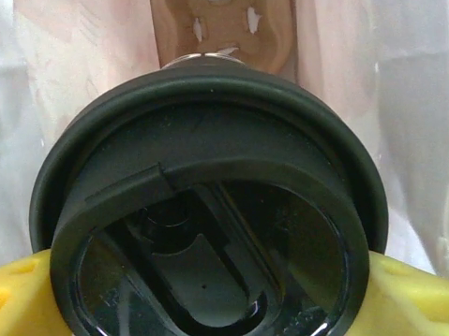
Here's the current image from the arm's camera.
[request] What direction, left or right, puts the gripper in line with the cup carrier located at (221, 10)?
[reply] Right
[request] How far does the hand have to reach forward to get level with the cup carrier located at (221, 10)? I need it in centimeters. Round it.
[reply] 27 cm
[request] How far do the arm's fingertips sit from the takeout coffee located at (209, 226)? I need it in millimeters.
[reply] 26 mm
